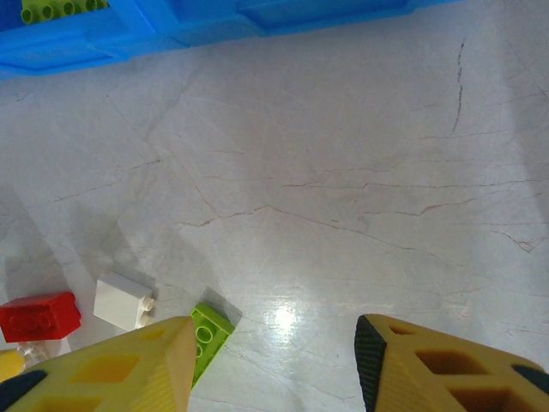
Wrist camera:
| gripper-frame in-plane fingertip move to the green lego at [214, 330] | 4.1 cm left, 10.8 cm down |
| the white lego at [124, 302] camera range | 24.5 cm |
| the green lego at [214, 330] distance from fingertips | 15.6 cm |
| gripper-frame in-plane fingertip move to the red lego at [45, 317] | 17.9 cm left, 12.0 cm down |
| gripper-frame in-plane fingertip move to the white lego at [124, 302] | 10.9 cm left, 9.8 cm down |
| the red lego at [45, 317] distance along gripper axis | 12.8 cm |
